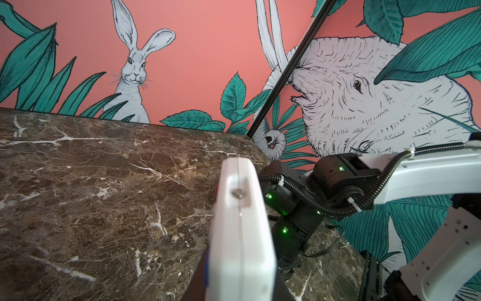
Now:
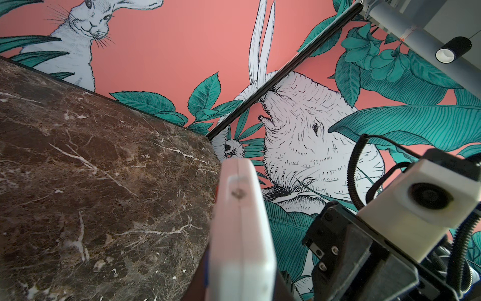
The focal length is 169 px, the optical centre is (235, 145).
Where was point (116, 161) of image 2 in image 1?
[173, 167]
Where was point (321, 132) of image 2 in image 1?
[366, 88]
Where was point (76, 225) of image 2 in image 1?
[155, 212]
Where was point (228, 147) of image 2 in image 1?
[270, 138]
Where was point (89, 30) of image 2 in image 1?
[135, 79]
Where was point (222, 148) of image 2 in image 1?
[264, 141]
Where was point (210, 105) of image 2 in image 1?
[240, 105]
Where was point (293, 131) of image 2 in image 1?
[332, 98]
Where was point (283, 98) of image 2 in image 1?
[311, 70]
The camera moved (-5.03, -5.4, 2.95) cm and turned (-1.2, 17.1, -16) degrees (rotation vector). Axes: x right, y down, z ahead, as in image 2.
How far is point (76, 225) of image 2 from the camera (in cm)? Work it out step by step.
Same point in image 1: (155, 212)
Lens distortion: small
Without the rotation = (155, 212) rotated by (1.2, -17.1, 16) degrees = (61, 185)
Shift in y = 185 - 225 = -40 px
Pixels from centre = 185 - 145 = 40 px
Depth = (focal length × move down - pixels from centre × move ahead) / shift = (169 × (-5.4) - 40 × 2.95) / (-40) = (-912.6 - 118) / (-40) = -1030.6 / (-40) = 25.8 cm
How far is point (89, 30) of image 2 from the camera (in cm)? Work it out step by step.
Same point in image 1: (135, 79)
Lens distortion: small, but non-square pixels can throw off triangulation
Depth ≈ 37.1 cm
